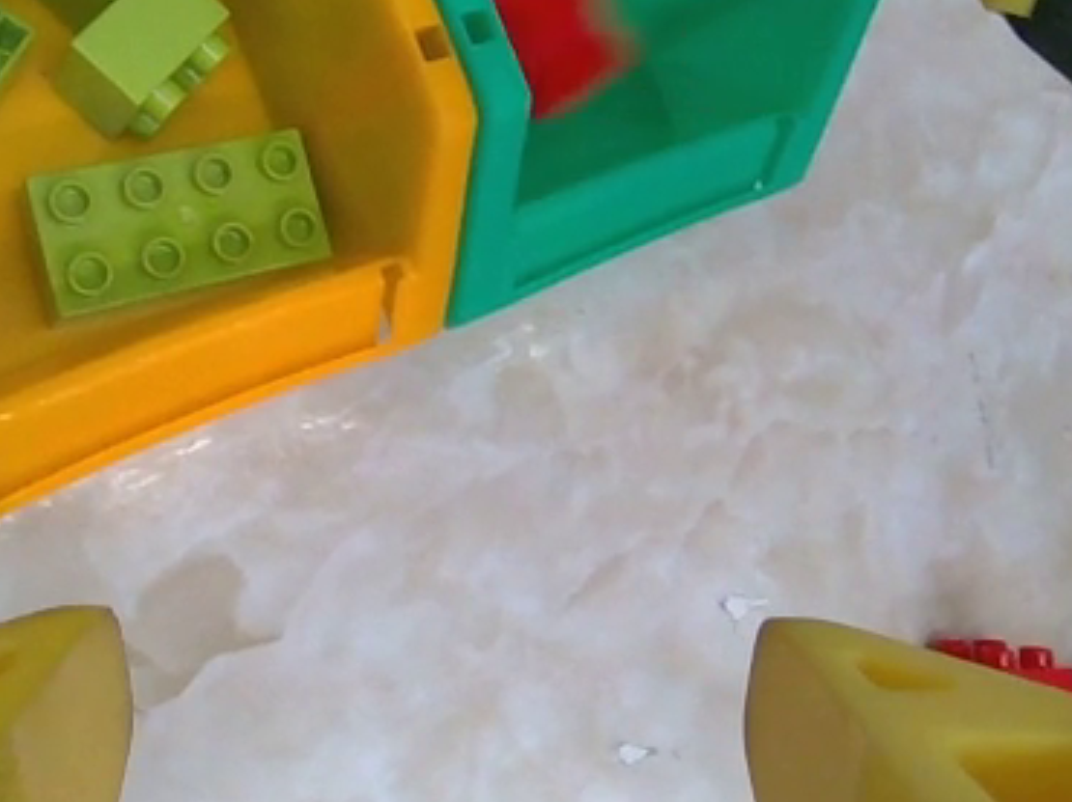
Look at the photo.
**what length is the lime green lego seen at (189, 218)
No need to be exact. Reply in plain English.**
The span of the lime green lego seen at (189, 218) along its longest direction is 0.06 m.

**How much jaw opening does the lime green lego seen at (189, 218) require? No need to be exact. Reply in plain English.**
The estimated width of the lime green lego seen at (189, 218) is 0.03 m.

